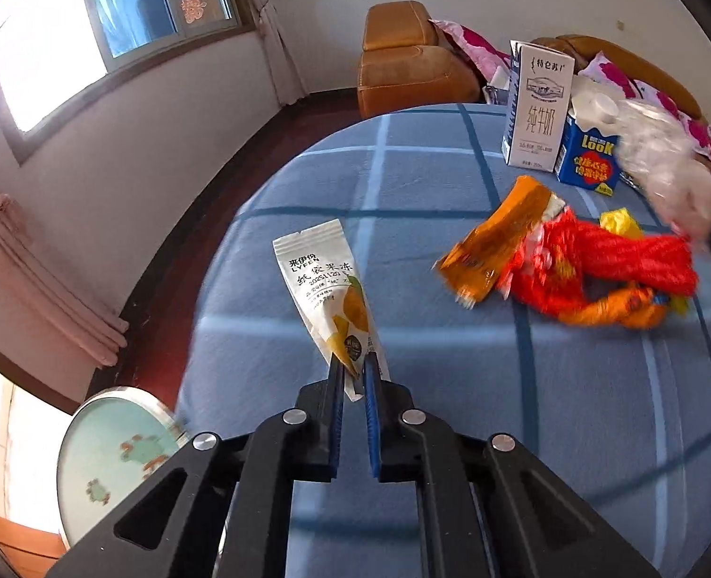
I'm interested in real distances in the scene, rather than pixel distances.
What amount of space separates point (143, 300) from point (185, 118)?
0.930 metres

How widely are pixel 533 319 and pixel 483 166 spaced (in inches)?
6.73

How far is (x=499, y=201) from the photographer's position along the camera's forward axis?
0.218m

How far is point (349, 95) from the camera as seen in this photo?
2094mm

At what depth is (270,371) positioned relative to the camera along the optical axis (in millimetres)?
151

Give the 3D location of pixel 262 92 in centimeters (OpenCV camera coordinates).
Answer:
(-68.0, -144.4, 170.9)

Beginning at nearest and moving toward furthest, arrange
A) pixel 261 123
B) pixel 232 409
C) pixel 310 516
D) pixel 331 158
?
pixel 310 516 → pixel 232 409 → pixel 331 158 → pixel 261 123

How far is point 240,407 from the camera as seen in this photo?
0.139 metres

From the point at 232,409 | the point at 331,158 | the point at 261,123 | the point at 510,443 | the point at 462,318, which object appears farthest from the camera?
the point at 261,123

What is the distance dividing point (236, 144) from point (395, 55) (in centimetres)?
120.2

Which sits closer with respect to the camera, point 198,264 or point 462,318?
point 462,318

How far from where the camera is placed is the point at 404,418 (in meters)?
0.078

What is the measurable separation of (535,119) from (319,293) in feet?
0.837

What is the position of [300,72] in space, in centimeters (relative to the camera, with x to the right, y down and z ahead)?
(-44.8, -179.0, 189.0)

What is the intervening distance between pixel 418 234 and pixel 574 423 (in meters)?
0.163

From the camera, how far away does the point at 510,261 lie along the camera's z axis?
0.518 ft

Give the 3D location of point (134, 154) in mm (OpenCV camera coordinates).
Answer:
(-945, -577, 879)

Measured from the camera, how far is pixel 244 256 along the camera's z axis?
0.205 meters

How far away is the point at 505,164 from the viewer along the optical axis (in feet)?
0.826

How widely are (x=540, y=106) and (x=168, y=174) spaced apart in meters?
1.456

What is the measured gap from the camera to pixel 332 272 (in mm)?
134

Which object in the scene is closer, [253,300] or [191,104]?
[253,300]

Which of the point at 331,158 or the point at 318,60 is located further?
the point at 318,60
